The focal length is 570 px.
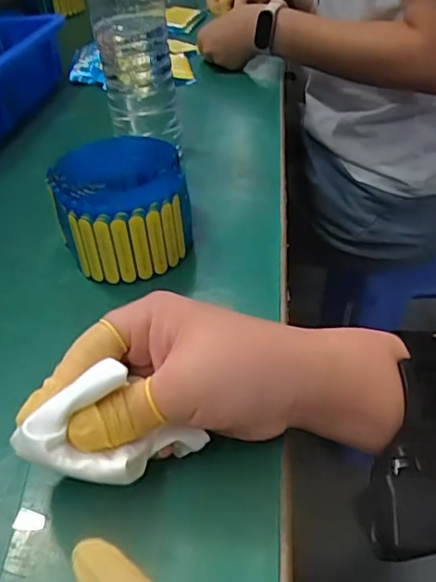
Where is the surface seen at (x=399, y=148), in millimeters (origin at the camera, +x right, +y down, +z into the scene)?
(226, -177, 701)

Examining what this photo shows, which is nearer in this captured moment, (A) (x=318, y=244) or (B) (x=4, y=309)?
(B) (x=4, y=309)

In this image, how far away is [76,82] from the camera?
721 millimetres

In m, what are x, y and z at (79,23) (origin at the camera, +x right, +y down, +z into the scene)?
(-0.243, -0.466, 0.957)

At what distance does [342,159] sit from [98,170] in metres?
0.428

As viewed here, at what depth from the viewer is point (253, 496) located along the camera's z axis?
26.8 centimetres

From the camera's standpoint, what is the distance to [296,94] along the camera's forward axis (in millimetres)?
1120

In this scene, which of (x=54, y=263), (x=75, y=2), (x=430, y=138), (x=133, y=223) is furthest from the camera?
(x=75, y=2)

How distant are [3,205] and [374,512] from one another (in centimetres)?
39.8

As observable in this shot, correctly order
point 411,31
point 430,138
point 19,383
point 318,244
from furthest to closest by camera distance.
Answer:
point 318,244 → point 430,138 → point 411,31 → point 19,383

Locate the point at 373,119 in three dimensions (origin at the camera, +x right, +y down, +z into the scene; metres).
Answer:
(0.197, -0.218, 0.711)

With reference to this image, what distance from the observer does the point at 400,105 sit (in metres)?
0.682

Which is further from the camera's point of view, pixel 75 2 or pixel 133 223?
pixel 75 2

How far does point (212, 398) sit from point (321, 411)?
5.6cm

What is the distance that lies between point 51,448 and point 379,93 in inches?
23.73

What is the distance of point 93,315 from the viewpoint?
37.6 cm

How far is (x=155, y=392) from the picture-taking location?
0.802 ft

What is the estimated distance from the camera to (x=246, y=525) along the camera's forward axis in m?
0.260

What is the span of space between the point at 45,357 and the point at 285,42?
1.561 feet

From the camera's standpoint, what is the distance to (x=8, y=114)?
60.7cm

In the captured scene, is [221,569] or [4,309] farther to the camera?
[4,309]

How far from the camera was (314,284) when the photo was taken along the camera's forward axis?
1.252 m

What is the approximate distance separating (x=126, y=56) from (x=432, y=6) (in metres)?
0.326
